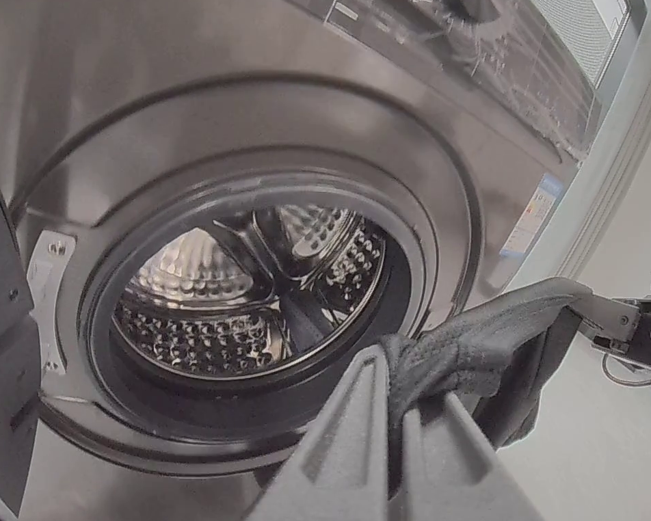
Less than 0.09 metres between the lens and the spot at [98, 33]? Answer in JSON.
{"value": false}
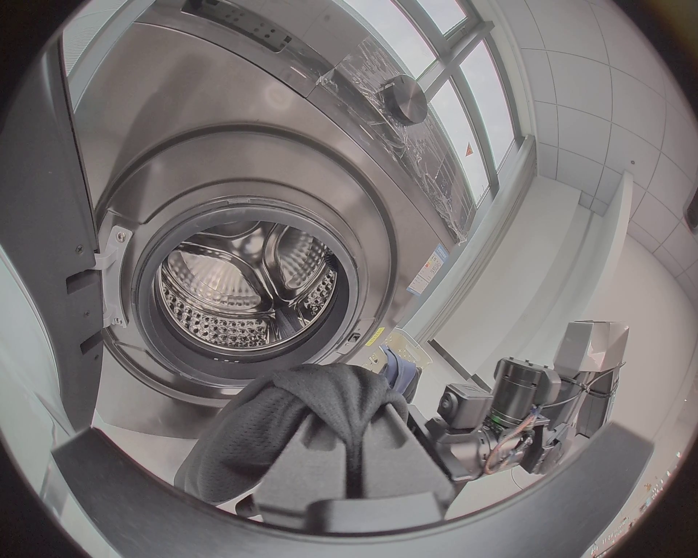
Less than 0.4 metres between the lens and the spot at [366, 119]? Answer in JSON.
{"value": true}
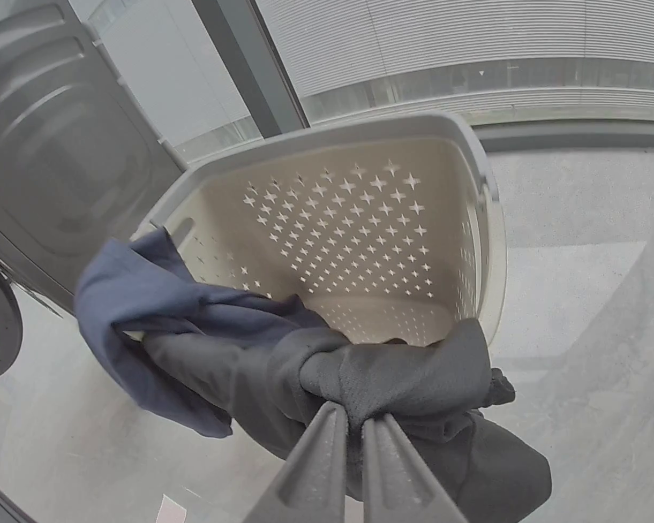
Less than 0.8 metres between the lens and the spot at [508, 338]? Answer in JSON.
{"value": true}
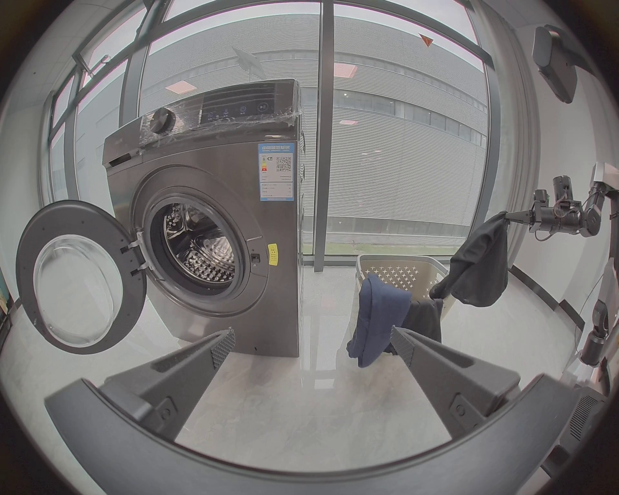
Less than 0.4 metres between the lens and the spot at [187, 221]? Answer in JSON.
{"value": false}
